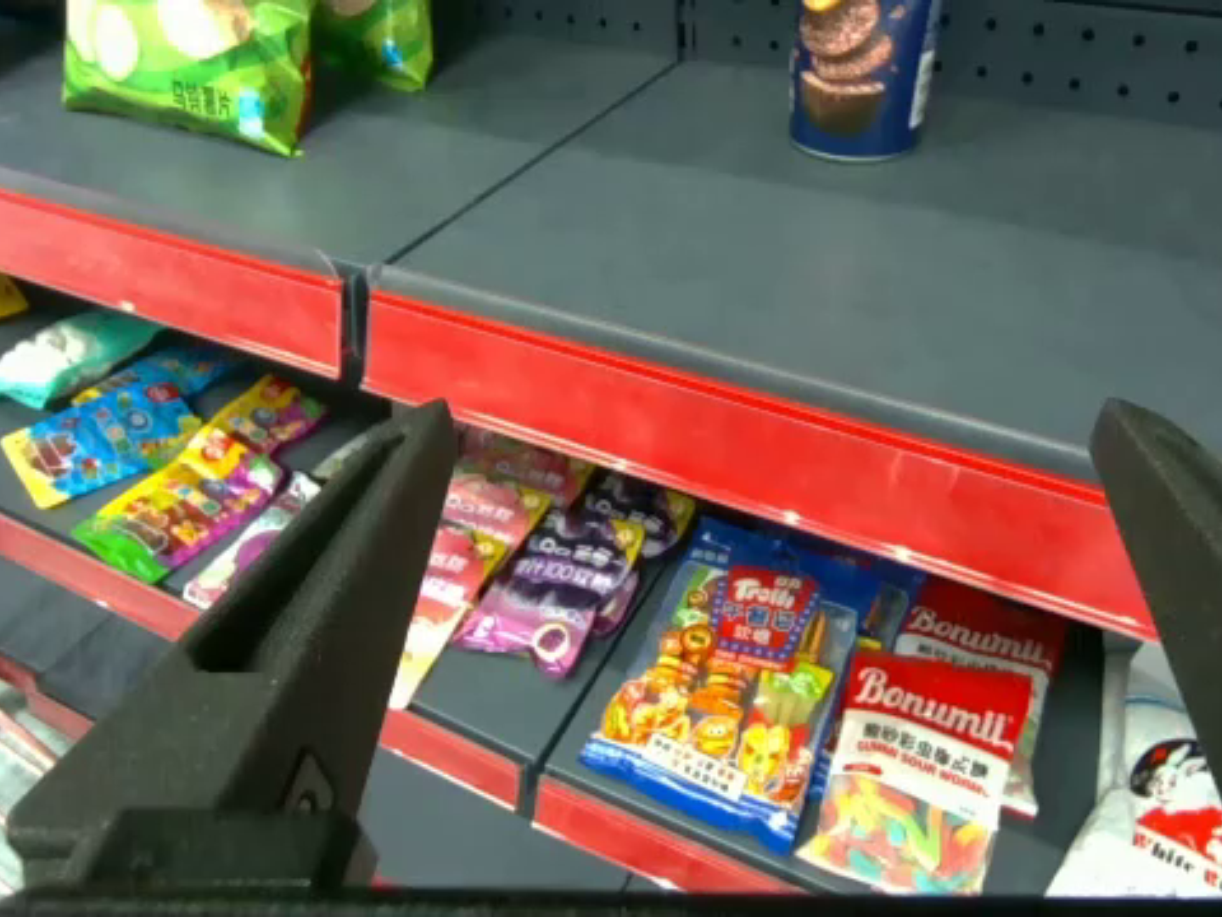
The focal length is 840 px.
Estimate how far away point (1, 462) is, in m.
0.869
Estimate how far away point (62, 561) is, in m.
0.793
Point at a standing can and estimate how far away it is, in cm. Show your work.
Pixel: (861, 72)
Opposite edges: (792, 76), (929, 81)
Size in the image = sqrt((929 - 792)**2 + (81 - 76)**2) = 137 px
True size ~ 6.3 cm
Distance = focal length * true size / size in the image = 840 * 6.3 / 137 = 38.6 cm
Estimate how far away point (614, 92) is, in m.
0.472
